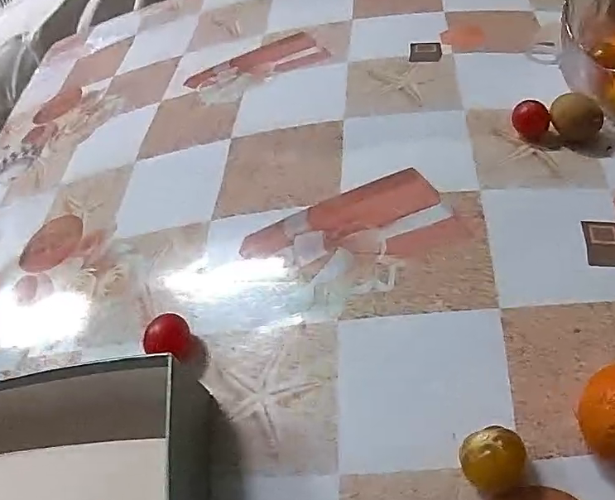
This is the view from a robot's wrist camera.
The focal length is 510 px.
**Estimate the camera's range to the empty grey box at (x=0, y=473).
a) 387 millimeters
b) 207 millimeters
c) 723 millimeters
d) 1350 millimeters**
b) 207 millimeters

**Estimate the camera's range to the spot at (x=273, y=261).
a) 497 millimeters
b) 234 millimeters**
b) 234 millimeters

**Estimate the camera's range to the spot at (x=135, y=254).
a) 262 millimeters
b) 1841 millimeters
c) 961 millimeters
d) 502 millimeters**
a) 262 millimeters

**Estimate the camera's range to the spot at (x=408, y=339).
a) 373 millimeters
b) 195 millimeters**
b) 195 millimeters

